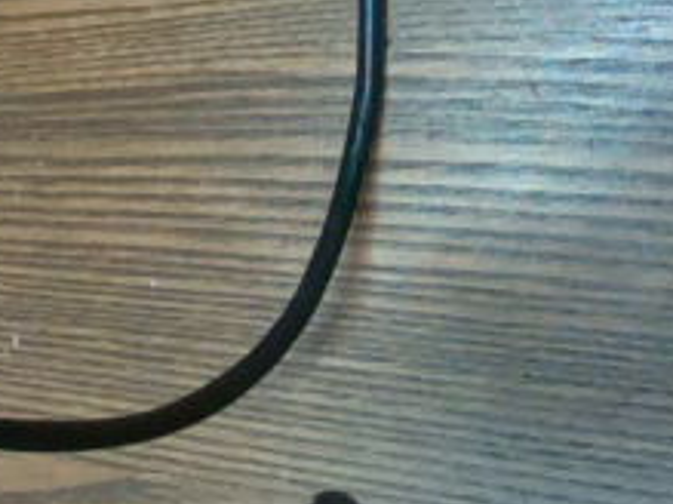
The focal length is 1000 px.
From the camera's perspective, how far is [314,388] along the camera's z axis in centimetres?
21.6

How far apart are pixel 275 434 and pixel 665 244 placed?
87 millimetres

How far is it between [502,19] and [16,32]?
11.2cm

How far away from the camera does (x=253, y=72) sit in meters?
0.21

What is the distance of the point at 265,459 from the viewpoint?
22.2cm

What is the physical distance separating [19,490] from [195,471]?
0.168 feet

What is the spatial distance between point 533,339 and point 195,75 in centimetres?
8.7

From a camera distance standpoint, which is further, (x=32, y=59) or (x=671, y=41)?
(x=32, y=59)

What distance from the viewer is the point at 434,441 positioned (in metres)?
0.21

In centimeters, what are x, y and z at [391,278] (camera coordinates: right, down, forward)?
(1.0, 0.5, 20.7)

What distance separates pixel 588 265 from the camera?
0.641 ft

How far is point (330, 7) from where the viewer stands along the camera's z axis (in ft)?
0.67

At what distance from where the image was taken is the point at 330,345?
0.701 ft

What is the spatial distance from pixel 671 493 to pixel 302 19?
0.368 feet

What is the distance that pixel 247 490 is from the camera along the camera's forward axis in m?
0.22

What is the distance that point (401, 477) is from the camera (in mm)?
213

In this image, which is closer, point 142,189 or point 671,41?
point 671,41

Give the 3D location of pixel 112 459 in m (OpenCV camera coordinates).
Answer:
(-0.053, 0.049, 0.235)

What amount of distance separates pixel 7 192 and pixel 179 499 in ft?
0.27

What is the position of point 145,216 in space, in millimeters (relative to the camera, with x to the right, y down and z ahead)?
(-43, -8, 223)

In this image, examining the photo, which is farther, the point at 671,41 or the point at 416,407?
the point at 416,407
